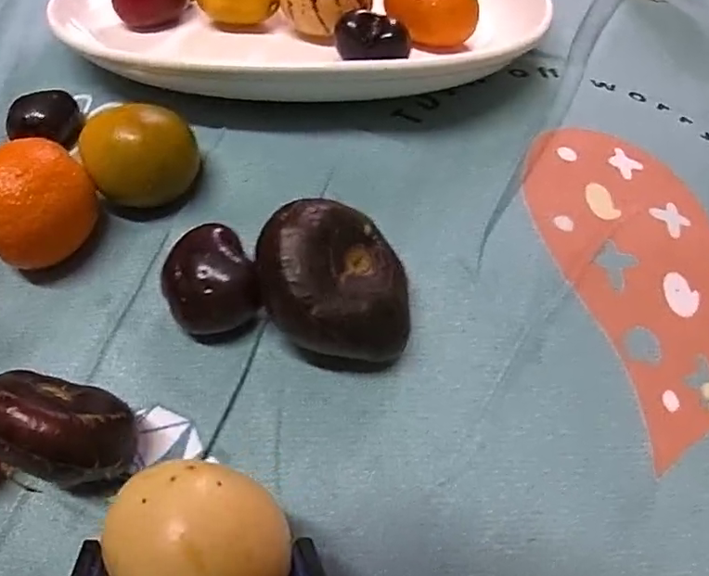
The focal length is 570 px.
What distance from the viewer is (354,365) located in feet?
0.532

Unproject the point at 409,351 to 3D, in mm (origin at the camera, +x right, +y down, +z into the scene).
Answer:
(16, 18, 166)

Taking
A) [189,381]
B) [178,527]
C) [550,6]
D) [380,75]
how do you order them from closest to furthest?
1. [178,527]
2. [189,381]
3. [380,75]
4. [550,6]

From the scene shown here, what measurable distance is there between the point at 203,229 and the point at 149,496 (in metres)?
0.090

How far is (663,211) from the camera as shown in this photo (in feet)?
0.683

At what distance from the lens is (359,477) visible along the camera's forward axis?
0.143m

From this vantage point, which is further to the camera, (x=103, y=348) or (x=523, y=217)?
(x=523, y=217)

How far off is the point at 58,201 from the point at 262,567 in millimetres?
127

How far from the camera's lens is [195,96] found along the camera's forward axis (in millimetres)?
229

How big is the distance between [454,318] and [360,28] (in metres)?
0.124

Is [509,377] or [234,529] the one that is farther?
[509,377]

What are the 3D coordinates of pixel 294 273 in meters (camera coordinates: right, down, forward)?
(-0.015, -0.004, 0.146)

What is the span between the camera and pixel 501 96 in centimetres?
24.4

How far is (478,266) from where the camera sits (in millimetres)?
184

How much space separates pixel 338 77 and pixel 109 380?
127 millimetres

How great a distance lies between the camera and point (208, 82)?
19.6 centimetres

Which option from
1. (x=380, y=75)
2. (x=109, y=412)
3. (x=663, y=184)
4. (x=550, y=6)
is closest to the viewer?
(x=109, y=412)

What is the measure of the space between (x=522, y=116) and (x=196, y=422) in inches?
7.27

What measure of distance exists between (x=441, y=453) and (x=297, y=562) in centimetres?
5.9

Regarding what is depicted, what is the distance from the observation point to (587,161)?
0.220m

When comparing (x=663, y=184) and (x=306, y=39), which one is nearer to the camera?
(x=663, y=184)

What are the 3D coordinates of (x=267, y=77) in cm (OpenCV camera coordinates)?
(-2.6, -7.4, 19.0)

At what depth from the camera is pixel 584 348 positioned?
0.170 m
